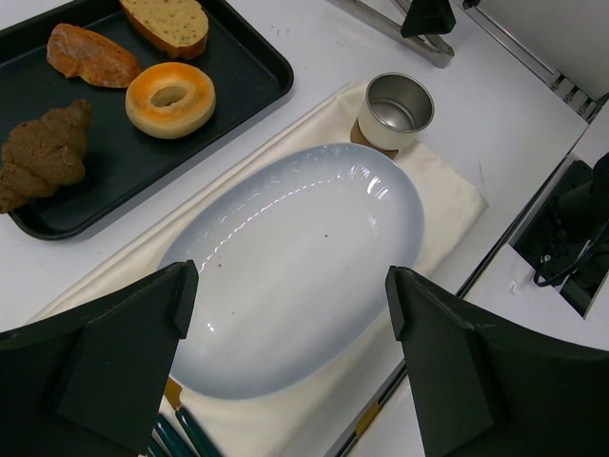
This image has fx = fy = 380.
Operator: Is the bread near <93, 53> more than 23 cm from where the picture was taken? Yes or no?
Robot: Yes
Operator: Who is nearer to the camera, point <438, 393> or point <285, 191>?
Robot: Point <438, 393>
Operator: Taking 80 cm as the threshold, is point <347, 342> beyond it from the camera? Yes or no?
Robot: No
Operator: How far away from the viewer does the plate near <296, 258> sit (cm)? Roughly is fine.
Robot: 40 cm
